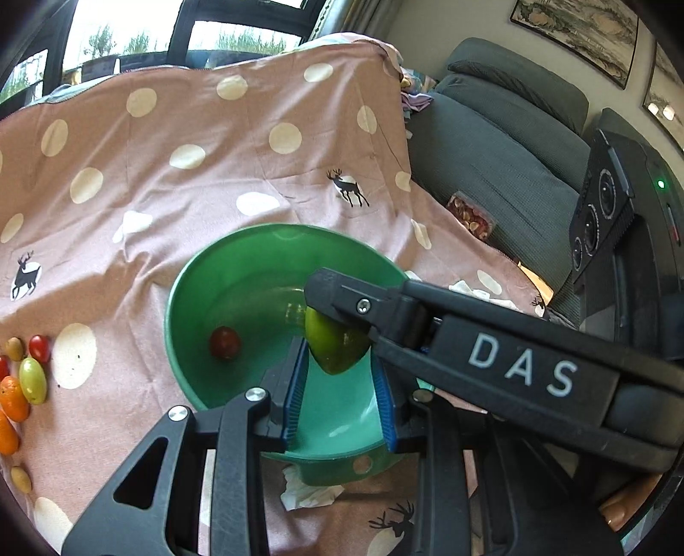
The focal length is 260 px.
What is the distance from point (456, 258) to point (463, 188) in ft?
0.652

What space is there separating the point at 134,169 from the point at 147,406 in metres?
0.369

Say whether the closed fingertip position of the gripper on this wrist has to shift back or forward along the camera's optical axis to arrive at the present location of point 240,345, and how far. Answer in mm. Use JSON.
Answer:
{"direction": "forward", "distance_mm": 78}

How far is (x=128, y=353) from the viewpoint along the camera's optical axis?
0.165 metres

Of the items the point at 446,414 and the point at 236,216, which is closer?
the point at 446,414

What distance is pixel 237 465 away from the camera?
4.9 centimetres

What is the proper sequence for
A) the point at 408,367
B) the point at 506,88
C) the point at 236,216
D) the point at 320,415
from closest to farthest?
the point at 408,367
the point at 320,415
the point at 236,216
the point at 506,88

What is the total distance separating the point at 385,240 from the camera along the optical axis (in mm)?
434

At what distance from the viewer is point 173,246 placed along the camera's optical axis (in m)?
0.253

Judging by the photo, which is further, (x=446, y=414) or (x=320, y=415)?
(x=320, y=415)

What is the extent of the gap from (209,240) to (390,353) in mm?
279

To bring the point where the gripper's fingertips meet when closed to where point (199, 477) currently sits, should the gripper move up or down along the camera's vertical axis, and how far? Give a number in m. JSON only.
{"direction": "down", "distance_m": 0.026}

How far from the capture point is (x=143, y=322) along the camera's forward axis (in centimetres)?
17.7

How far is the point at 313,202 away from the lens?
0.431 m

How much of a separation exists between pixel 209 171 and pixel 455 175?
54.8 cm

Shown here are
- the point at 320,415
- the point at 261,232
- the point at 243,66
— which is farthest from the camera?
the point at 243,66

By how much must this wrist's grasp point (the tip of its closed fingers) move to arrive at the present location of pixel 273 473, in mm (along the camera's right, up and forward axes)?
(-50, -104, 16)

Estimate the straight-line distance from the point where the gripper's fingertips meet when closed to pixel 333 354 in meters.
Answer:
0.021

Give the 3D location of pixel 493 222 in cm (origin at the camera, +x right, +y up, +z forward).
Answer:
(34.6, 13.2, 52.0)

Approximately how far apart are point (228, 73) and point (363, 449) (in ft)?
2.108

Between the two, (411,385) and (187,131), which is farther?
(187,131)

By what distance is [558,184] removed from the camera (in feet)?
1.632

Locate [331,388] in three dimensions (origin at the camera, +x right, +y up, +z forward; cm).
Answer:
(-1.0, -9.5, 21.6)

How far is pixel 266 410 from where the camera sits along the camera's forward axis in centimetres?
7.4

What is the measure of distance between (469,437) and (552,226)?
2.174 ft

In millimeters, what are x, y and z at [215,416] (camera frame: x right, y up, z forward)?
(-42, -45, 71)

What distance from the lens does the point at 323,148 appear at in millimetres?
474
